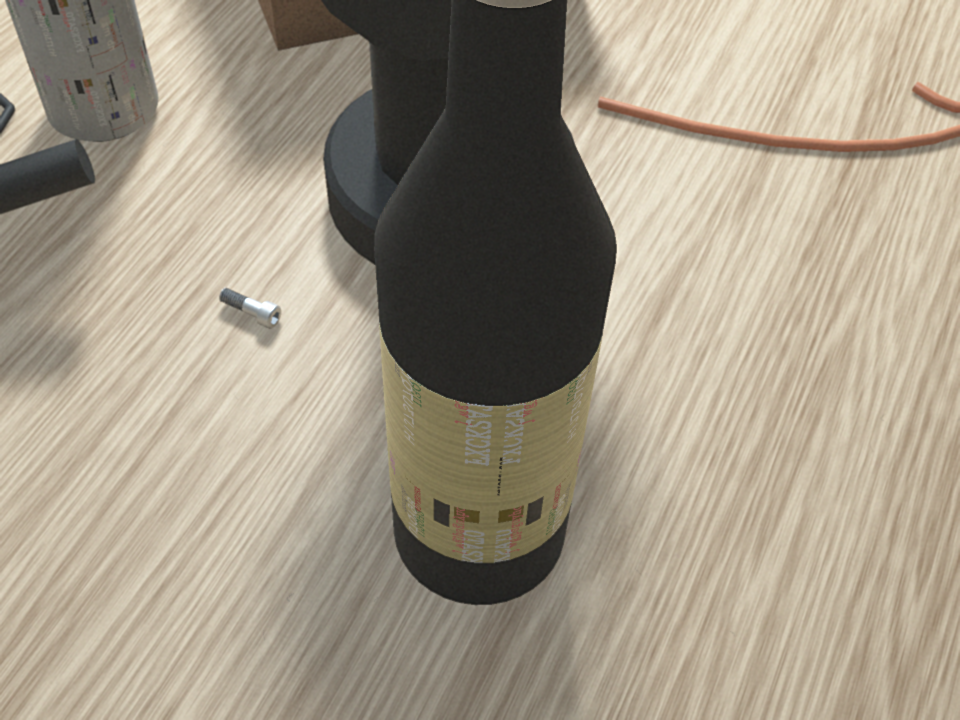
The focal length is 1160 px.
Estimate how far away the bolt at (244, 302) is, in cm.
58.0
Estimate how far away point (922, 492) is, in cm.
52.7
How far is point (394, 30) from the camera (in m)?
0.48
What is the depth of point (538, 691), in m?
0.47
